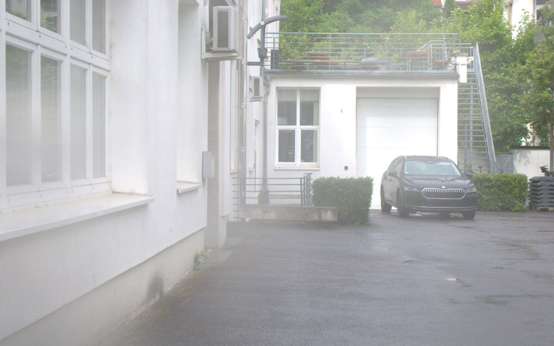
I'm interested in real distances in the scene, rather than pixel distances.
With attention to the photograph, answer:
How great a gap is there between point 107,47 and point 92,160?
4.28ft

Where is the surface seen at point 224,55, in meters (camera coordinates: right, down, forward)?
(-0.61, -1.38, 13.32)

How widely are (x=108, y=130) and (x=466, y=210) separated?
17.4 m

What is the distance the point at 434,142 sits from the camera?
111ft

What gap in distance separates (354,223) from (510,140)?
69.7ft

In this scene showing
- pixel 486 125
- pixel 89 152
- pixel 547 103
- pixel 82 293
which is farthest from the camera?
pixel 486 125

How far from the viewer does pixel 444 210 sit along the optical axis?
1028 inches

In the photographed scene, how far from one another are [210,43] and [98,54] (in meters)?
4.46

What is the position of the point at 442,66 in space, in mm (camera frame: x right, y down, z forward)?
(5479, -3489, 37383)

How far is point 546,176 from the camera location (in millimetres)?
38460

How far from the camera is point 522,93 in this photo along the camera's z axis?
44681 millimetres

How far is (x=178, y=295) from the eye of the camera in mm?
11189

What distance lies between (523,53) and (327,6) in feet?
58.4

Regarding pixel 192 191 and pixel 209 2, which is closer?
pixel 192 191

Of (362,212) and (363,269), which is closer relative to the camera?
(363,269)

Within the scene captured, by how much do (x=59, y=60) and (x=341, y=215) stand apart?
1452cm

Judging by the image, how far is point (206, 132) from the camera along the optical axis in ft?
43.5

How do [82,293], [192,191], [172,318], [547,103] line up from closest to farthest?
[82,293], [172,318], [192,191], [547,103]

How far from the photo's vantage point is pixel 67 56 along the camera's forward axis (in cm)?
791

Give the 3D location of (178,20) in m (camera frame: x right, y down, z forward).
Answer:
(-0.95, -1.45, 10.88)

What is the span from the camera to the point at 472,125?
126 ft

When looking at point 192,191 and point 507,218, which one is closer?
point 192,191

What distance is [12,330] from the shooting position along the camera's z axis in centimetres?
560
